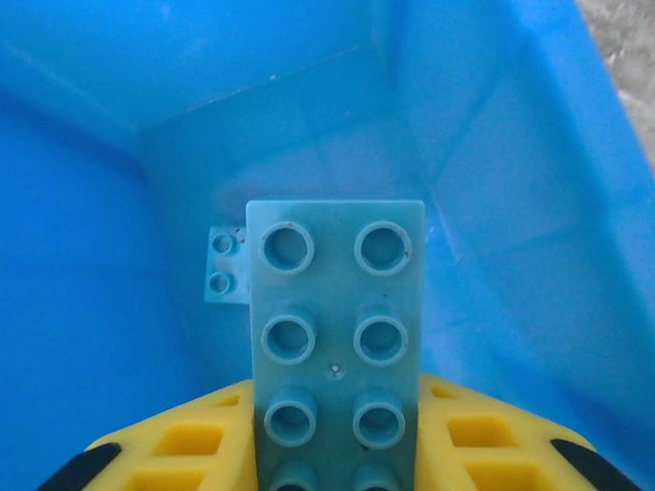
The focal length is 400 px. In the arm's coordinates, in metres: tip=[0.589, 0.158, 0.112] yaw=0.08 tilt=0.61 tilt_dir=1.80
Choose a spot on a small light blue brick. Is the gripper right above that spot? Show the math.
Small light blue brick: pixel (338, 265)
Spot straight below the gripper: (333, 397)
Error right in the image ≈ 0.004 m
Error up in the image ≈ 0.028 m
Image right, in the arm's axes = (cos(yaw), sin(yaw)) = (cos(0.08), sin(0.08)) = (0.997, 0.080)
Image up, in the arm's axes = (-sin(yaw), cos(yaw)) = (-0.080, 0.997)
Move = error right · image right + error up · image up = 0.004 · (0.997, 0.080) + 0.028 · (-0.080, 0.997) = (0.002, 0.028) m
Goal = tip + move = (0.589, 0.158) + (0.002, 0.028) = (0.591, 0.186) m
Distance to move = √(0.002² + 0.028²) = 0.028 m
Lined up (within 0.02 m)? 0.028 ≥ 0.02, so no
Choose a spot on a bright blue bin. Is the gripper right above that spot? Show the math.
Bright blue bin: pixel (154, 115)
Spot straight below the gripper: (333, 397)
Error right in the image ≈ -0.090 m
Error up in the image ≈ 0.113 m
Image right, in the arm's axes = (cos(yaw), sin(yaw)) = (cos(0.08), sin(0.08)) = (0.997, 0.080)
Image up, in the arm's axes = (-sin(yaw), cos(yaw)) = (-0.080, 0.997)
Move = error right · image right + error up · image up = -0.090 · (0.997, 0.080) + 0.113 · (-0.080, 0.997) = (-0.099, 0.105) m
Goal = tip + move = (0.589, 0.158) + (-0.099, 0.105) = (0.490, 0.263) m
Distance to move = √((-0.099)² + 0.105²) = 0.144 m
Lined up (within 0.02 m)? 0.144 ≥ 0.02, so no
